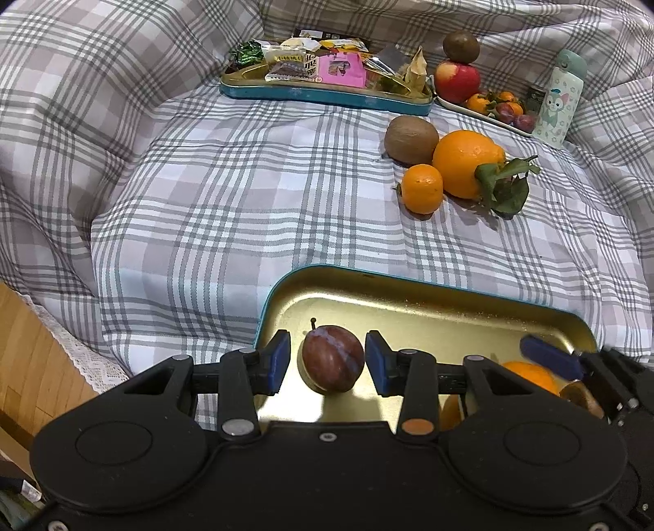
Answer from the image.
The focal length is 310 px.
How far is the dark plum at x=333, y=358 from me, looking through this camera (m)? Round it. around 0.17 metres
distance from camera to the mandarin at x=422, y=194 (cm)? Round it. around 24 centimetres
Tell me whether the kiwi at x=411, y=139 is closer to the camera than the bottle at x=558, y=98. yes
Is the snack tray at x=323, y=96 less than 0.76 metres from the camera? yes
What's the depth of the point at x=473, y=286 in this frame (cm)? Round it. around 23 centimetres
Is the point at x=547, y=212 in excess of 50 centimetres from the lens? no
